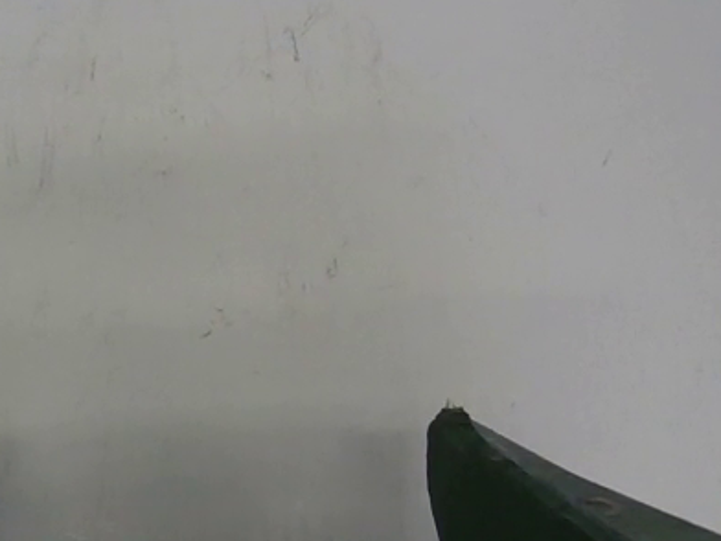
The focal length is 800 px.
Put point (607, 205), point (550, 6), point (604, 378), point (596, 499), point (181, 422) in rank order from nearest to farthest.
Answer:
point (596, 499) → point (181, 422) → point (604, 378) → point (607, 205) → point (550, 6)

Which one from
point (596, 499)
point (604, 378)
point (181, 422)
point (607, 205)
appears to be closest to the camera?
point (596, 499)

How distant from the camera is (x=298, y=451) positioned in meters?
0.180

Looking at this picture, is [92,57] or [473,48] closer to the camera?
[92,57]

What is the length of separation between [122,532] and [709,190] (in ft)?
0.572

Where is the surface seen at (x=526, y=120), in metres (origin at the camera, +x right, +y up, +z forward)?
(0.043, 0.040, 0.231)

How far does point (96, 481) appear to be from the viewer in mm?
167

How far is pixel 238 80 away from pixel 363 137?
3.7 cm

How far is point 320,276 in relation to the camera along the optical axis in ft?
0.655

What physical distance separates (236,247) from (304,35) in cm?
6.9

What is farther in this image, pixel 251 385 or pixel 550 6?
pixel 550 6

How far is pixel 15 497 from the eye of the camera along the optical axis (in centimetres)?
16.2

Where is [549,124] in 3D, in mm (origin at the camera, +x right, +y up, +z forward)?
(49, 39, 232)

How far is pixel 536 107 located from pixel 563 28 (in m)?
0.029

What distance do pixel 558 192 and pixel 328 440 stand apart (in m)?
0.092

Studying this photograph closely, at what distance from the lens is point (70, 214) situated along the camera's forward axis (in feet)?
0.633

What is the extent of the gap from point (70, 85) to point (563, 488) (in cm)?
16.4

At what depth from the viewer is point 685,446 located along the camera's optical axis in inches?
7.88

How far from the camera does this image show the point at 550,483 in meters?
0.111

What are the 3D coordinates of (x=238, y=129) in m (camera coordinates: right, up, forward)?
(-0.033, 0.037, 0.212)

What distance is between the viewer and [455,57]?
0.235 meters

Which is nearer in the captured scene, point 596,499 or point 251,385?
point 596,499

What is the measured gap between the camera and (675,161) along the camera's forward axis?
23.4cm
